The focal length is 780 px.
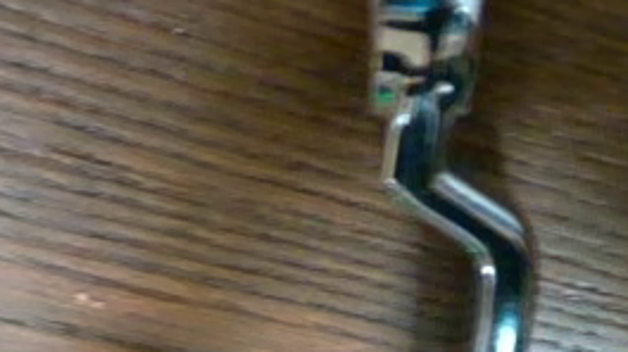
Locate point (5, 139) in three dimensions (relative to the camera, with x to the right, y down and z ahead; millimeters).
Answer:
(-30, -3, 81)

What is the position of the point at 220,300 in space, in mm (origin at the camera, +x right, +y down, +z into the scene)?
(-10, 14, 85)

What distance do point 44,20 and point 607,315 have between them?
0.213ft

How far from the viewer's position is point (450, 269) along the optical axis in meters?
0.082

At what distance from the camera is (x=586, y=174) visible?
0.252ft

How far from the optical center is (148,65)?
0.251 feet

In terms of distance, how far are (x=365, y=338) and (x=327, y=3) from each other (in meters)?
0.037

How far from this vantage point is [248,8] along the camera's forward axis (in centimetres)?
7.4

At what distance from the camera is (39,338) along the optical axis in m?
0.089

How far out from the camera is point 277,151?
79mm

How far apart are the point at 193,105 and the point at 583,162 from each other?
0.039 m

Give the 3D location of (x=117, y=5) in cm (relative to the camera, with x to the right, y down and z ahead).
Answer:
(-1.8, -1.5, 7.5)

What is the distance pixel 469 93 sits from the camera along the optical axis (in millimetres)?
74

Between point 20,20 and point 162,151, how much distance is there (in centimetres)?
1.7

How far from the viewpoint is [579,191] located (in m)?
0.078

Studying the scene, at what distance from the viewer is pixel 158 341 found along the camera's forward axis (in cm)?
8.8

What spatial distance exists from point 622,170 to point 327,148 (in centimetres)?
3.0
